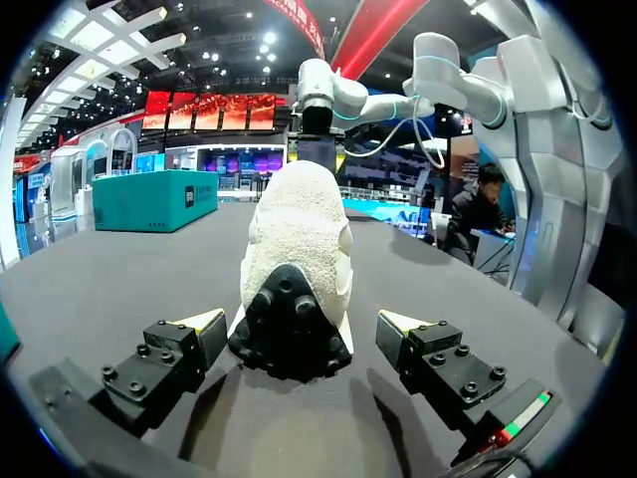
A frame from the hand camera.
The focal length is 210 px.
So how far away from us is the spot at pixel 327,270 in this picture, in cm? The spot at pixel 327,270 sits 10.5 centimeters from the camera.
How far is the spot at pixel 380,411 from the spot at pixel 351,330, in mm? The direct distance between the spot at pixel 380,411 and the spot at pixel 351,330 works out to 83 millimeters.
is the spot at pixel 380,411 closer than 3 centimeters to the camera no
